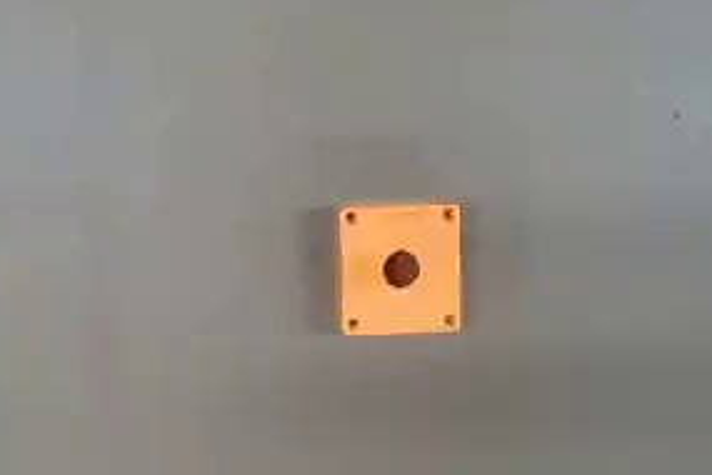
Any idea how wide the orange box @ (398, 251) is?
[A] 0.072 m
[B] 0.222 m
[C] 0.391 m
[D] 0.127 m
A
